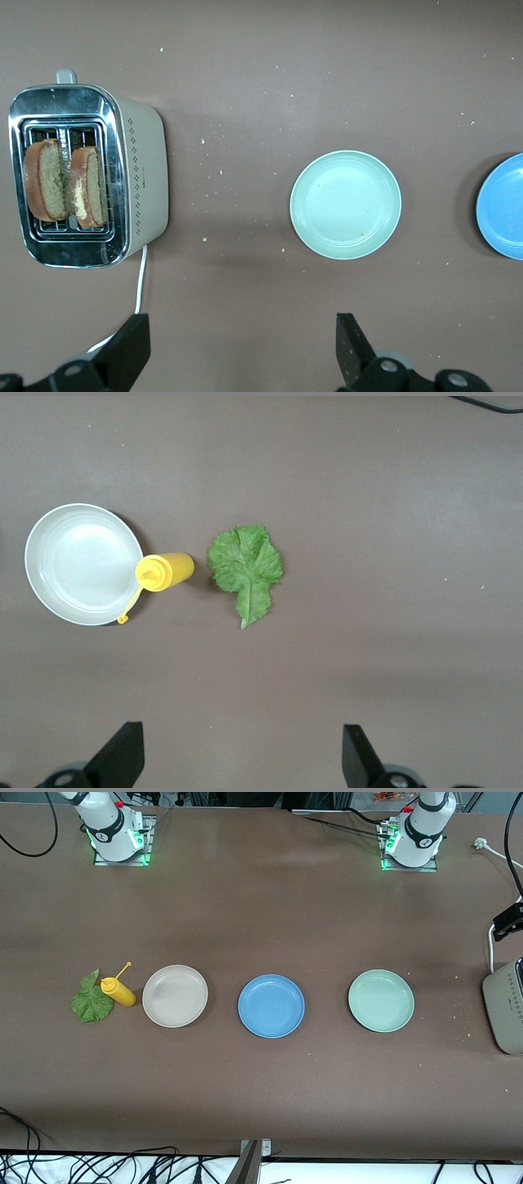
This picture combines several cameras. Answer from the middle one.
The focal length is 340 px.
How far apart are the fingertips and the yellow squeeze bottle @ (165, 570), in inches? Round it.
12 in
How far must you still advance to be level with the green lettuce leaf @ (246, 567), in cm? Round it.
40 cm
